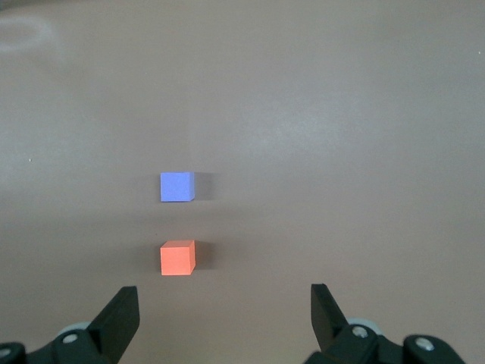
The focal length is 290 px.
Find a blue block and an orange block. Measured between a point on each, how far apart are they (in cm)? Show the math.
Blue block: pixel (177, 189), depth: about 60.5 cm
Orange block: pixel (177, 253), depth: about 61.7 cm
Difference in the image plane: about 13.6 cm
Depth difference = 61.7 - 60.5 = 1.2 cm
Straight-line distance = sqrt(difference in the image plane^2 + depth difference^2) = sqrt(13.6^2 + 1.2^2) = 13.7 cm
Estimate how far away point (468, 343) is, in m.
0.68
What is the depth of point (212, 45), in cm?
64.2
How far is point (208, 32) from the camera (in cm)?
64.0
